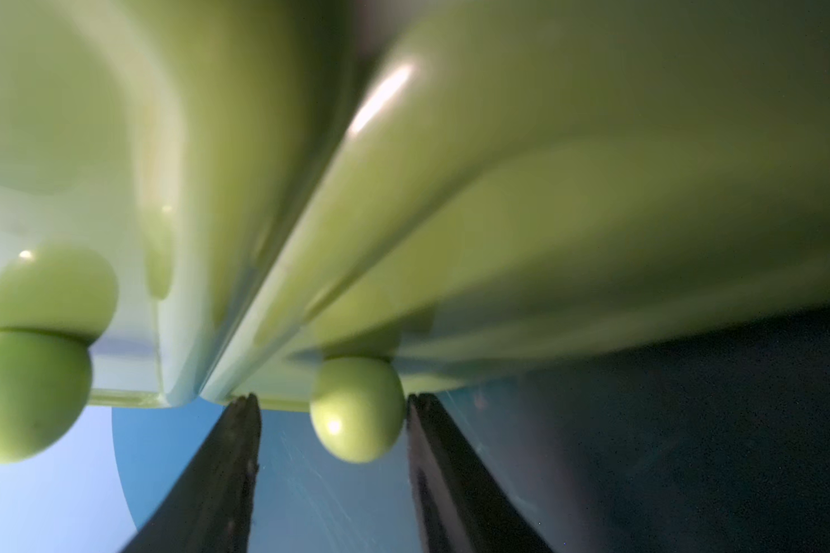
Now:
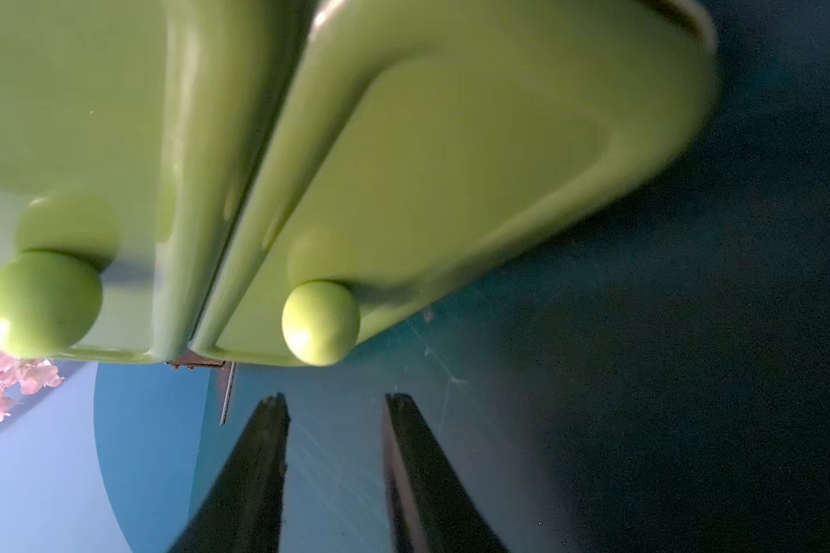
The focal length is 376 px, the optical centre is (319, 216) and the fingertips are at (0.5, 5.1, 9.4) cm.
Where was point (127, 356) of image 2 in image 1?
[135, 401]
